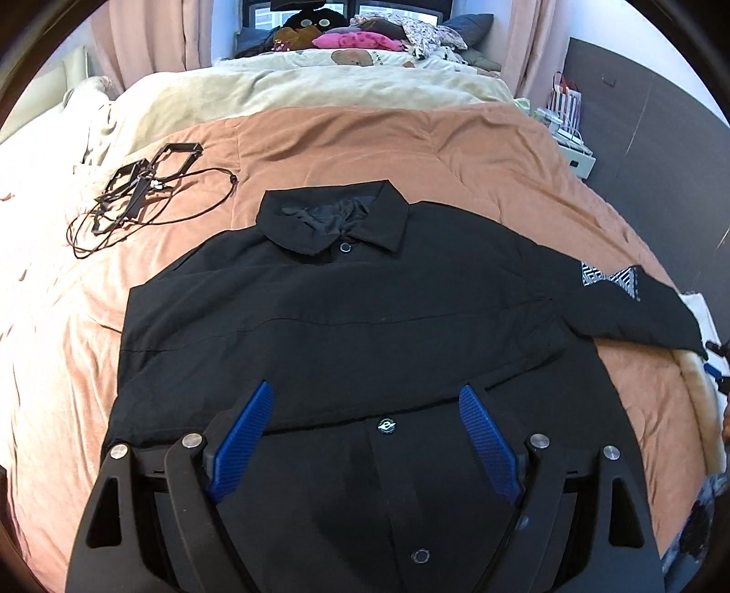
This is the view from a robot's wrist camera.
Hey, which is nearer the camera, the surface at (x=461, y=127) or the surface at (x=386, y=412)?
The surface at (x=386, y=412)
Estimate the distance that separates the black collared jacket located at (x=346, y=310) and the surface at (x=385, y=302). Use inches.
1.5 in
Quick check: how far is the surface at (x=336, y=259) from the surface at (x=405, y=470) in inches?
8.6 in
